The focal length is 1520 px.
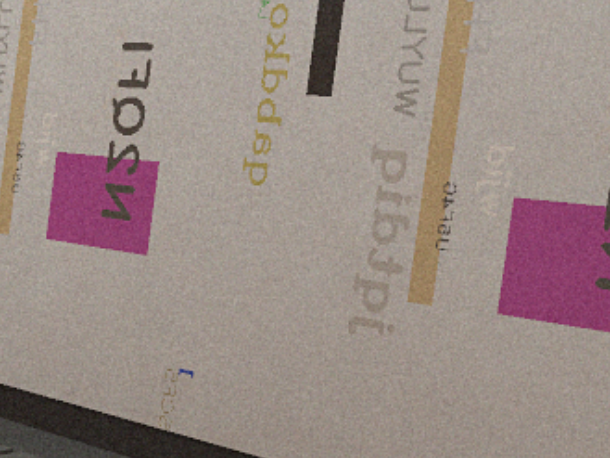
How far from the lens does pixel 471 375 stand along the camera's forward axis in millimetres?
283

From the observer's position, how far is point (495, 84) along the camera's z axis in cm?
28.6

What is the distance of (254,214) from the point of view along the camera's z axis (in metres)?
0.327

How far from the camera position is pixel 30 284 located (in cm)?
37.9

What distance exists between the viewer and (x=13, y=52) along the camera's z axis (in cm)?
39.3

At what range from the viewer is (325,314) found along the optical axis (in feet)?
1.018

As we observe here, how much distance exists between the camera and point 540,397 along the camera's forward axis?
0.273m

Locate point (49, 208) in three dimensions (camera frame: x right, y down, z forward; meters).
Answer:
(-0.063, -0.005, 0.377)

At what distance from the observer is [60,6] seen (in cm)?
38.1

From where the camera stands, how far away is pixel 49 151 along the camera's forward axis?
0.379m
